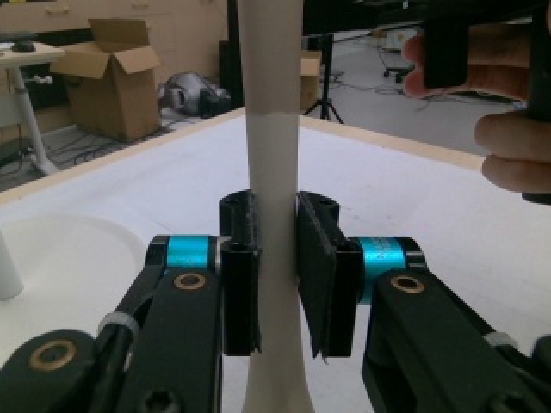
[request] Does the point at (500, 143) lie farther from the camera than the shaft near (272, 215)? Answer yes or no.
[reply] yes
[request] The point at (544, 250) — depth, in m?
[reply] Close to 0.351 m.
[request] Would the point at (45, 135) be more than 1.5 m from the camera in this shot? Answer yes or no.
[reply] yes
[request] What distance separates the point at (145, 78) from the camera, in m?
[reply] Maybe 2.146 m.
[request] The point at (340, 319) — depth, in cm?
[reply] Somewhere near 7.9 cm.
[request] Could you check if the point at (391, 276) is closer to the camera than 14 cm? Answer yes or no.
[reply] yes
